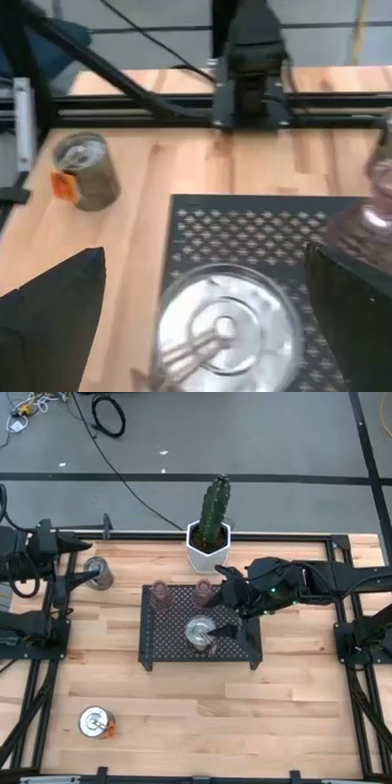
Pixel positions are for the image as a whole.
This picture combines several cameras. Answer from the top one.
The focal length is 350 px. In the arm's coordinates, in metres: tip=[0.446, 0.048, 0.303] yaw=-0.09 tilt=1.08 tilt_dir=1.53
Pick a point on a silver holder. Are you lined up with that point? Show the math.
Silver holder: at (226, 320)
Spot straight below the gripper: (213, 354)
Gap right in the image: about 0.009 m
Gap up in the image: about 0.017 m
Image right, in the arm's axes = (cos(yaw), sin(yaw)) = (cos(-0.09), sin(-0.09)) = (0.996, -0.090)
Image up, in the arm's axes = (-sin(yaw), cos(yaw)) = (0.090, 0.996)
Move = gap right * image right + gap up * image up = 0.009 * (0.996, -0.090) + 0.017 * (0.090, 0.996) = (0.010, 0.016) m
Target = tip + move = (0.446, 0.048) + (0.010, 0.016) = (0.456, 0.064) m
Length of the move = sqrt(0.010^2 + 0.016^2) = 0.019 m
Lined up (within 0.02 m)? 0.019 < 0.02, so yes
